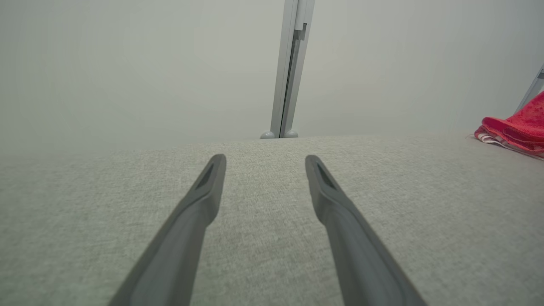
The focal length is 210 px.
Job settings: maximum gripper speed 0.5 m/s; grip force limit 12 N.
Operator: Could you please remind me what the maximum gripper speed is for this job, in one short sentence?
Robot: The maximum gripper speed is 0.5 m/s.
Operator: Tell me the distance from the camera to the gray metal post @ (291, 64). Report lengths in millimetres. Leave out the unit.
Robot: 500
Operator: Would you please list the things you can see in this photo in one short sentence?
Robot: I can see two gripper fingers, a light speckled surface, metal posts, a pale backdrop and some red fabric.
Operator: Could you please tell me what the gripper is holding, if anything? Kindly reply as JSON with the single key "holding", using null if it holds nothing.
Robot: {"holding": null}
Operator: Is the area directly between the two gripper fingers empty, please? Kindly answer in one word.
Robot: Yes
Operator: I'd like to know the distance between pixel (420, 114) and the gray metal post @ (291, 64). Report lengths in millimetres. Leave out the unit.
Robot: 496
